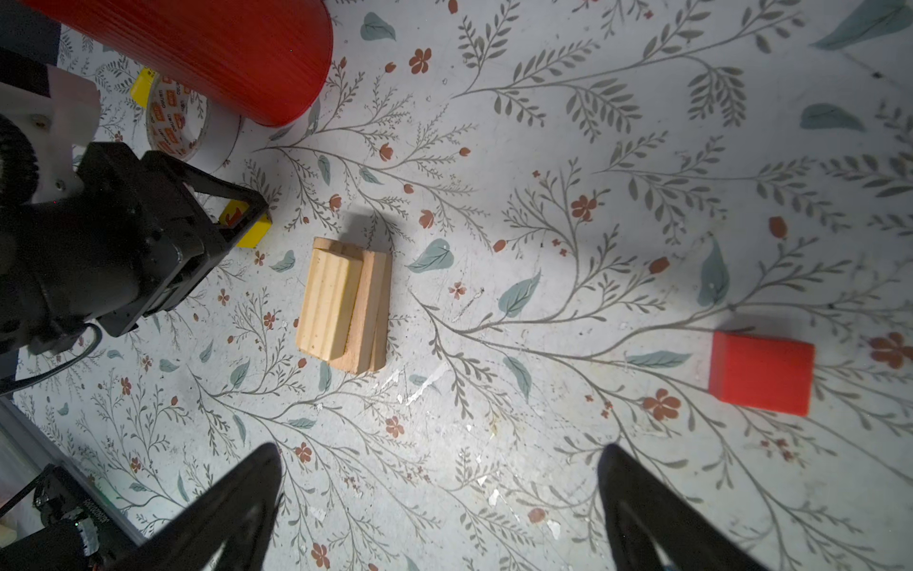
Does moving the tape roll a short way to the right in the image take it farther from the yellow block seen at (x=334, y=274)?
No
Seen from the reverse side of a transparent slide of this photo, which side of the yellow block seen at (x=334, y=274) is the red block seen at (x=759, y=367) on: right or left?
Left
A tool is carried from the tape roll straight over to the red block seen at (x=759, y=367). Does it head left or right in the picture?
Right
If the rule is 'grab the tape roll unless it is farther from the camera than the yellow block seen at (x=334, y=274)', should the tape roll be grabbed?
No
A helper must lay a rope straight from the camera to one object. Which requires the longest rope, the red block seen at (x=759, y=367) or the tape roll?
The tape roll
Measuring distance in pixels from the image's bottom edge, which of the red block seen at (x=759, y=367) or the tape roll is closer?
The red block
